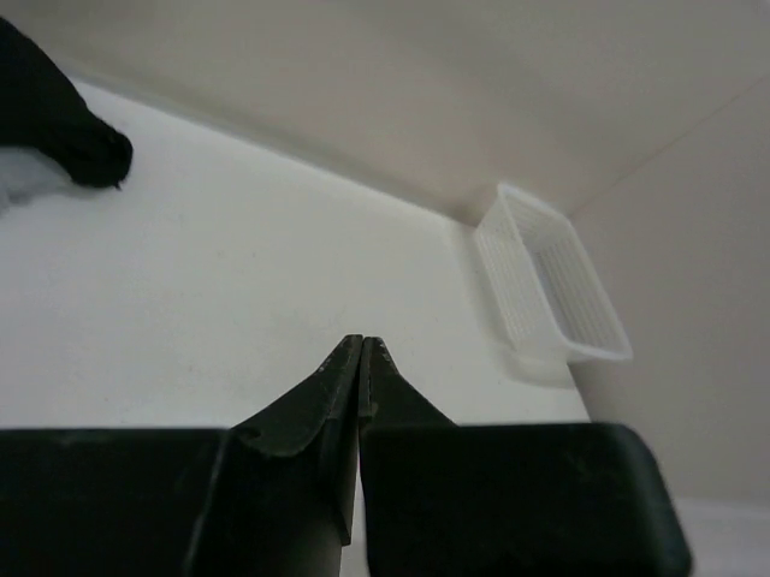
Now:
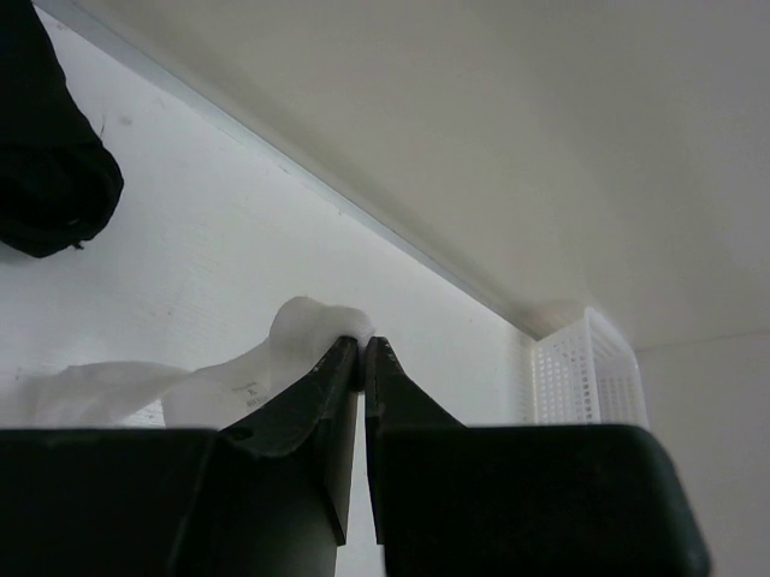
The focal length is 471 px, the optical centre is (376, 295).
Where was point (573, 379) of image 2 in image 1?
[506, 238]
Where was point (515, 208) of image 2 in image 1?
[401, 117]
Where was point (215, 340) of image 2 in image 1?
[216, 232]
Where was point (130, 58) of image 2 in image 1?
[120, 91]
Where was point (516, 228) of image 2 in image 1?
[411, 134]
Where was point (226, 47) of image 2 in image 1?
[173, 68]
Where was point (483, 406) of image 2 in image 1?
[437, 272]
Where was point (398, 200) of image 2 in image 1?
[322, 141]
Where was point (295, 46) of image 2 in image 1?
[212, 52]
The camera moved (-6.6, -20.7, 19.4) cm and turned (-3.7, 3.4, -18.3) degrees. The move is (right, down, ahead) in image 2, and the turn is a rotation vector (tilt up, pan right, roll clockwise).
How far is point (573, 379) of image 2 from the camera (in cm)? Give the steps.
Same point in image 1: (506, 238)
Lens distortion: small
With the camera's turn undone = (506, 238) rotated by (3.7, -3.4, 18.3) degrees = (494, 248)
Shift in y = 248 - 379 = -131 px
Pixels from centre = 248 - 295 = -47 px
Depth = (focal length * move down - pixels from centre * move ahead) / shift = (471 * (-20.7) - (-47) * 19.4) / (-131) = (-9749.7 - (-911.8)) / (-131) = -8837.9 / (-131) = 67.5 cm
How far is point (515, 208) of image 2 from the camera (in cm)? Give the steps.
Same point in image 1: (401, 117)
Lens distortion: small
With the camera's turn undone = (401, 117) rotated by (3.7, -3.4, 18.3) degrees = (434, 96)
Shift in y = 96 - 208 = -112 px
Pixels from centre = 96 - 295 = -199 px
Depth = (focal length * move down - pixels from centre * move ahead) / shift = (471 * (-20.7) - (-199) * 19.4) / (-112) = (-9749.7 - (-3860.6)) / (-112) = -5889.1 / (-112) = 52.6 cm
